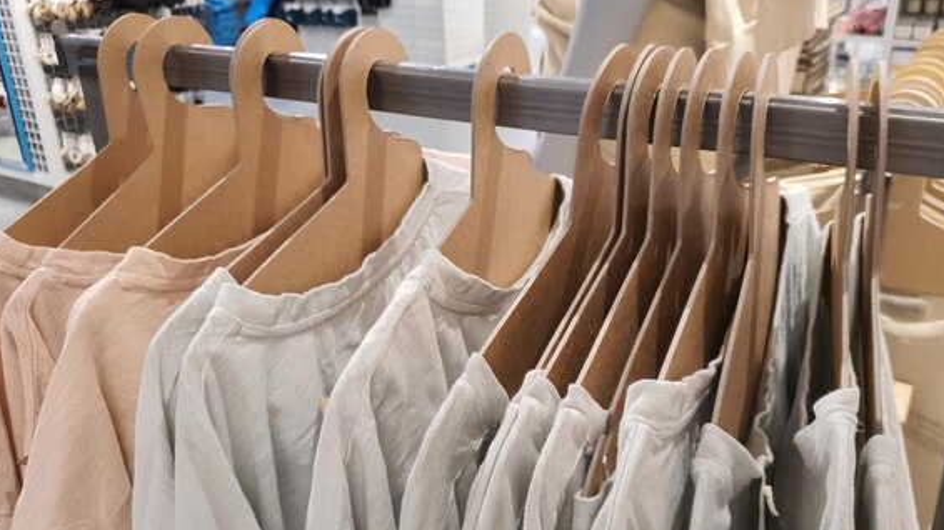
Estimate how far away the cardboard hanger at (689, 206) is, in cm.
64.6
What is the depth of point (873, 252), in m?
0.61
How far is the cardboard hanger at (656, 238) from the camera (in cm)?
63.9
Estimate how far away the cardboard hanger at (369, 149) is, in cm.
76.1
